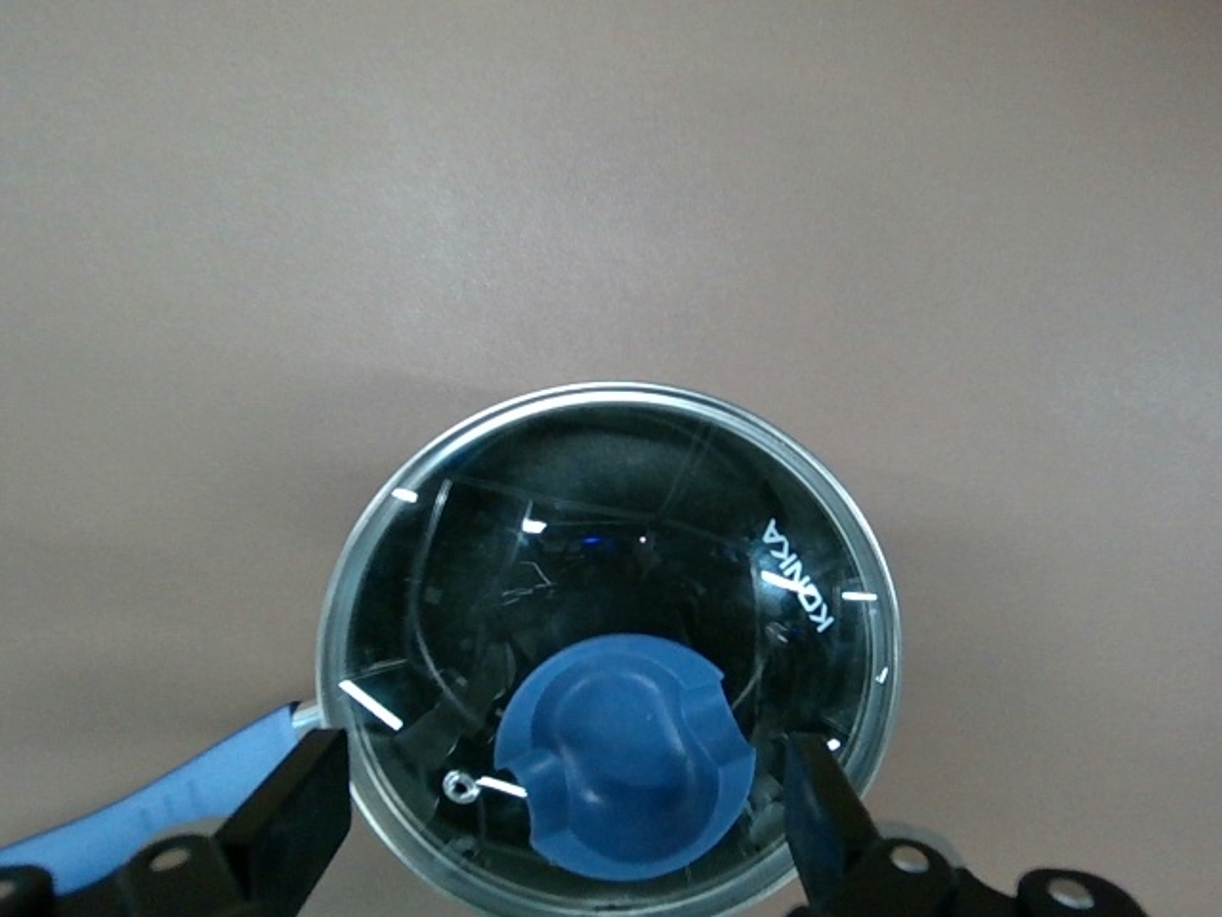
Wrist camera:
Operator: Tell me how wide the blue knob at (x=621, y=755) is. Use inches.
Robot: approximately 2 in
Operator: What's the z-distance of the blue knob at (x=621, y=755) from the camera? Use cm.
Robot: approximately 17 cm
